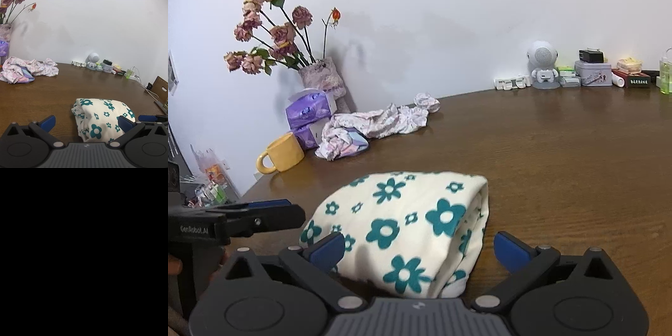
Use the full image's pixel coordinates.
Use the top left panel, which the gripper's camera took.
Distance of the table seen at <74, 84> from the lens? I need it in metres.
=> 0.433 m
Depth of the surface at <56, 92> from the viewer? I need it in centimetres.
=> 33.3 cm
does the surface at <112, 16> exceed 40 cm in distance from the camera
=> Yes
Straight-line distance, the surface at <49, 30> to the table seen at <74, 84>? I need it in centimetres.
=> 42.6 cm
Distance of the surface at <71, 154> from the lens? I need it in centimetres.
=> 4.4 cm
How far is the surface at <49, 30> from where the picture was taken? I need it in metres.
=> 0.548 m
